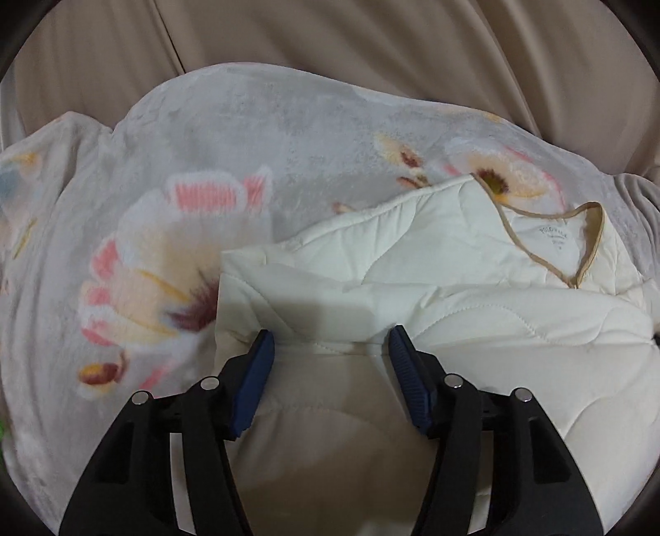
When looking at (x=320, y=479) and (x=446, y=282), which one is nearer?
(x=320, y=479)

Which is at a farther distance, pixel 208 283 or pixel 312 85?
pixel 312 85

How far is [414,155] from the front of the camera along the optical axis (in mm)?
206

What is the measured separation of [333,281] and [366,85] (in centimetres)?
28.4

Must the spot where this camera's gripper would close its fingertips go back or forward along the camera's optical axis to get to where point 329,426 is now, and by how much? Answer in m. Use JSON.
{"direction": "back", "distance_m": 0.040}

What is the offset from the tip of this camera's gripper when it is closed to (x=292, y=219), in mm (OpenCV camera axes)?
(-21, -64, 20)

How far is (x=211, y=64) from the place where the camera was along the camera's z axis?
22.1 cm

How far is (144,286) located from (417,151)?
0.242 meters

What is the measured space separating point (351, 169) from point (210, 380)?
0.170 meters

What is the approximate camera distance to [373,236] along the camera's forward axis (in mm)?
142

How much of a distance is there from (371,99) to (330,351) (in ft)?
0.952

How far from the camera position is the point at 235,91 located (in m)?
0.215

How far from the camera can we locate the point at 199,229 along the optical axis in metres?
0.138

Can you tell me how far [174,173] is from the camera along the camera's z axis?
0.515 feet

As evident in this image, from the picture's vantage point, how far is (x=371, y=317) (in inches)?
4.67

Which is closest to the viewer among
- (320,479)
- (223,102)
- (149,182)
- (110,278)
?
(320,479)

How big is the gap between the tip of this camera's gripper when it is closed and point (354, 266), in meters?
0.039

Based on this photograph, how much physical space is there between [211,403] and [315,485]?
0.170ft

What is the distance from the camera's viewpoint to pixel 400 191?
179mm

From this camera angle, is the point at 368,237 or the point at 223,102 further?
the point at 223,102

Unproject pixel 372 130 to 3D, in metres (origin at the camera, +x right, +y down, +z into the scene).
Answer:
(0.045, -0.137, 0.223)

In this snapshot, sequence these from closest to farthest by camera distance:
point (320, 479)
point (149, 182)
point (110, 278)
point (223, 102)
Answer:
point (320, 479)
point (110, 278)
point (149, 182)
point (223, 102)

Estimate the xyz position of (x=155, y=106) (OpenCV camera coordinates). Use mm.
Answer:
(-196, -184, 196)

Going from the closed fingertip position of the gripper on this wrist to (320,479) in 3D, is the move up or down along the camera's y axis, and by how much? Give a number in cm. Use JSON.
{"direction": "down", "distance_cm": 4.6}

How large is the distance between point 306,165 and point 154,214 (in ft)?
0.382

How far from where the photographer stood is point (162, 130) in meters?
0.181

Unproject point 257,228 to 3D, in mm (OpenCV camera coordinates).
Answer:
(-41, -24, 145)
